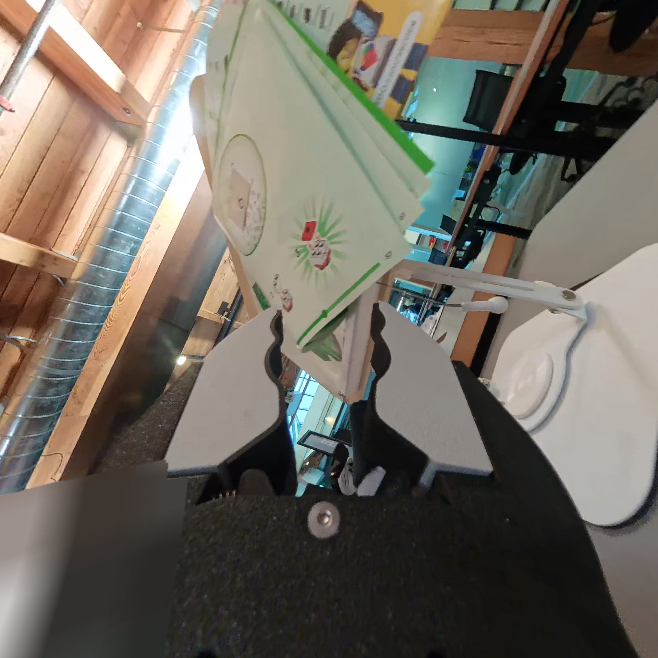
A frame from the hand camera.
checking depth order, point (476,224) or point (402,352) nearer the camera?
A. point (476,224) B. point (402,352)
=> B. point (402,352)
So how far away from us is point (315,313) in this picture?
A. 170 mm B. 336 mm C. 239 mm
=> A. 170 mm
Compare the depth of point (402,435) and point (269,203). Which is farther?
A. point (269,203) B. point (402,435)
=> A. point (269,203)
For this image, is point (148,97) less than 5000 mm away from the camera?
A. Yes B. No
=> A. Yes
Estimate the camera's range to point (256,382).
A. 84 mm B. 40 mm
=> A. 84 mm
